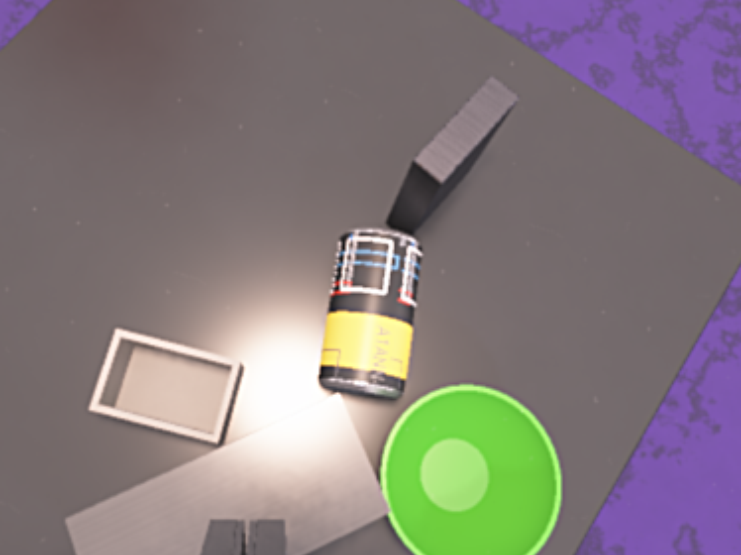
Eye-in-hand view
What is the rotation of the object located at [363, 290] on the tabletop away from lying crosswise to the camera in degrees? about 82 deg
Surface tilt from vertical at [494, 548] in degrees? about 31 deg
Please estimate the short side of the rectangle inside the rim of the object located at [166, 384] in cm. about 4.9 centimeters
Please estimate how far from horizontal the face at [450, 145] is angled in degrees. about 0 deg
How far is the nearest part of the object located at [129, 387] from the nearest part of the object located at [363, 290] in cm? about 5.7 centimeters
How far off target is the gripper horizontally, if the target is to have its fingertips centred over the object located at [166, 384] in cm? about 9.8 centimeters
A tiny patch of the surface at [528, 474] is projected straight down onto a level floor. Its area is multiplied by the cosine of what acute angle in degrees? about 56 deg
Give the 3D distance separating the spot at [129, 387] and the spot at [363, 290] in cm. about 19.9 centimeters
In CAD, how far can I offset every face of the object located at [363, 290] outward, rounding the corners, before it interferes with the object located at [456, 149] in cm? about 1.1 centimeters
